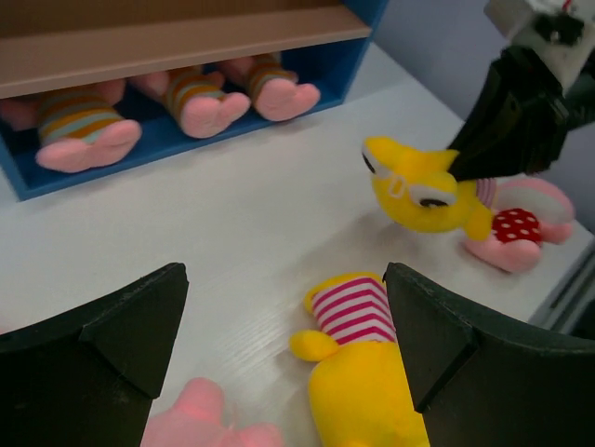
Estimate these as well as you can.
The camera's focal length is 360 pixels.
Distance of the surface at (x=411, y=42) from the lens, in cm? Leave out the unit.

80.8

The surface at (x=376, y=204) vs the surface at (x=439, y=49): is the first one nearer the camera? Reply YES or NO.

YES

For this photo, is the surface at (x=420, y=190) or the surface at (x=489, y=284) closer to the camera?

surface at (x=420, y=190)

Say the depth of the surface at (x=526, y=210). Measure in cm. Leave out the unit.

52.6

what is distance between the surface at (x=439, y=49) and the surface at (x=489, y=284)
Measure in cm. Leave out the unit.

52.7

Depth estimate for the surface at (x=419, y=77), please. Measure in cm. Leave out the unit.

82.6

Tell me how far it is between the surface at (x=411, y=42) and the surface at (x=376, y=204). Measure in cm. Leave out the unit.

48.6

